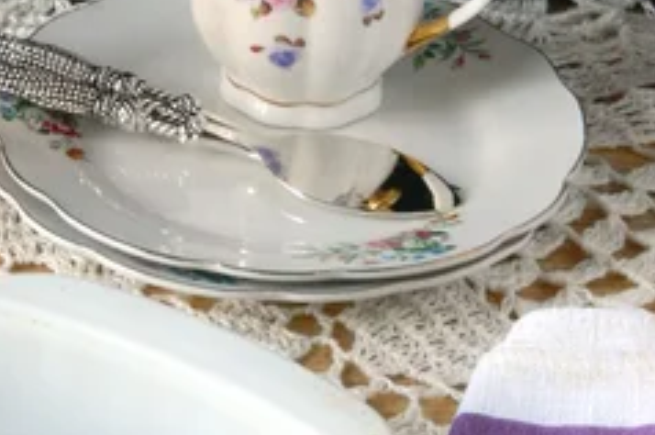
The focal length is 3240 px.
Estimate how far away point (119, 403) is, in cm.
91.8
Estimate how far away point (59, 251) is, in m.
1.03
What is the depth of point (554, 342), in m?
0.92
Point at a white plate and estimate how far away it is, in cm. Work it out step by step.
Location: (238, 199)
Edges: (1, 144), (573, 161)
Apparent size = √((573 − 1)² + (161 − 144)²) = 572 px
True size ≈ 18.4 cm
Depth = focal length × true size ÷ apparent size = 3240 × 18.4 ÷ 572 = 104.2 cm
